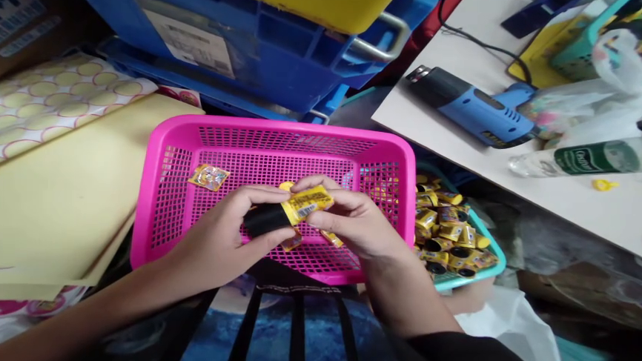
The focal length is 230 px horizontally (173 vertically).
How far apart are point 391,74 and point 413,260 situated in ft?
2.217

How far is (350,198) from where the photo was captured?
0.775 feet

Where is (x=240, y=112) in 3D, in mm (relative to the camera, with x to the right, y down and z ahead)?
(-141, -156, 375)

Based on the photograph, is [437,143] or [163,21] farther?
[437,143]

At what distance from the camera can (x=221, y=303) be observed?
0.172 m

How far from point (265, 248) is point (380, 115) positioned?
38.1 centimetres

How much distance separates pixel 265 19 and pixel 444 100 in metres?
0.386

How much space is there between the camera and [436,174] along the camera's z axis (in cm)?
67.4

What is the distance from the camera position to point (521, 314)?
733mm

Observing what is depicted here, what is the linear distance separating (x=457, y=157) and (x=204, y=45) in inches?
19.62

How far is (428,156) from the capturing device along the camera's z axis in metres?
0.673

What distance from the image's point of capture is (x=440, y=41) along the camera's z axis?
522 mm

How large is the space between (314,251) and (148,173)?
0.280m

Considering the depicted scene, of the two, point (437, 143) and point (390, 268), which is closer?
point (390, 268)

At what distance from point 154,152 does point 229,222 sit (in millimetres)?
160

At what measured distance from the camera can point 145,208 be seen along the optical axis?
0.773ft

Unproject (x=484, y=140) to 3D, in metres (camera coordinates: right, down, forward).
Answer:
(0.294, -0.101, 0.494)

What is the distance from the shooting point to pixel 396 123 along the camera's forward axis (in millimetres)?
459

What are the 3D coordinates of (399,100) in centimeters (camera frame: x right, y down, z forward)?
(14.4, -20.3, 46.6)

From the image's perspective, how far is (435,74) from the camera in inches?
16.81
